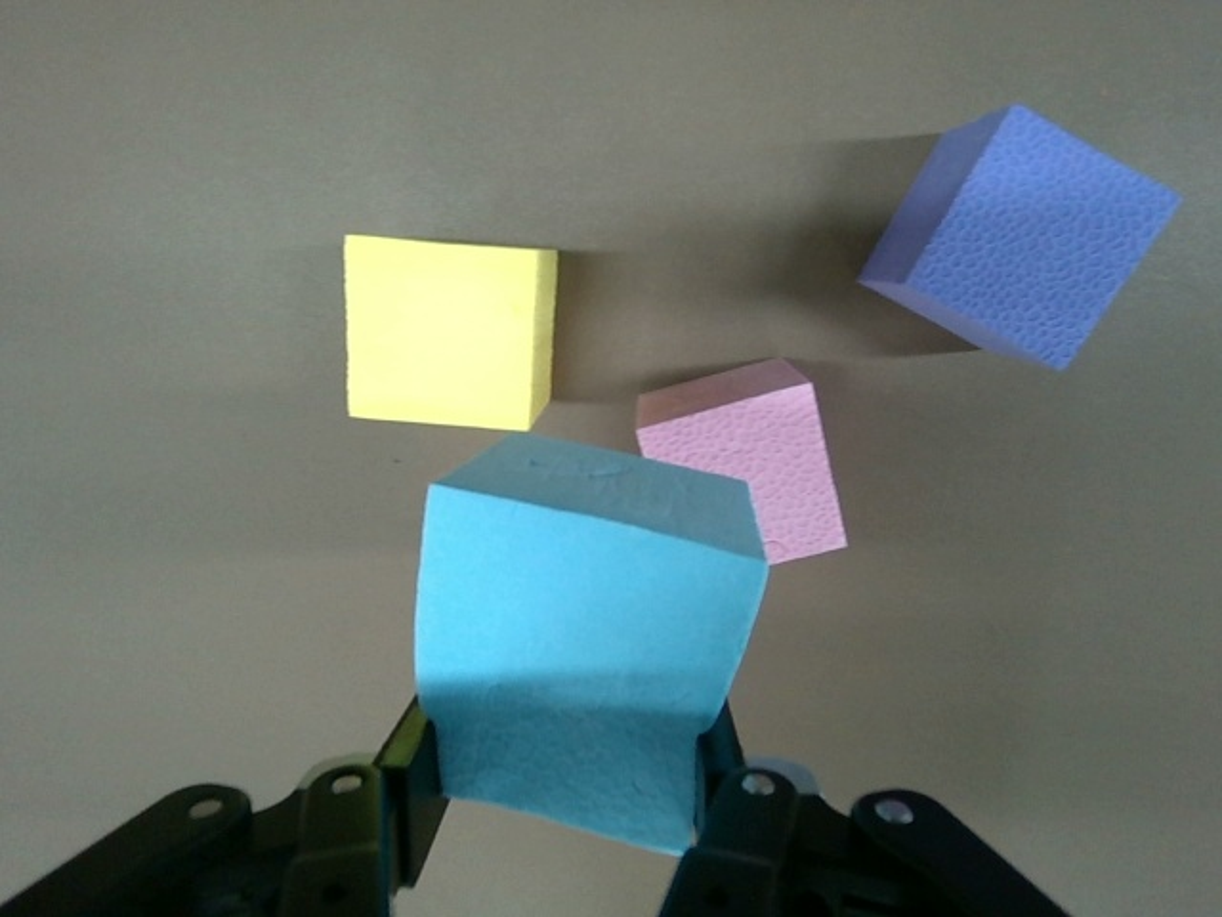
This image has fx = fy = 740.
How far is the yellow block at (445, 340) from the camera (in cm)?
24.1
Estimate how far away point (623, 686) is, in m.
0.127
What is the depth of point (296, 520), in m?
0.325
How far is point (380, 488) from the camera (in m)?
0.319
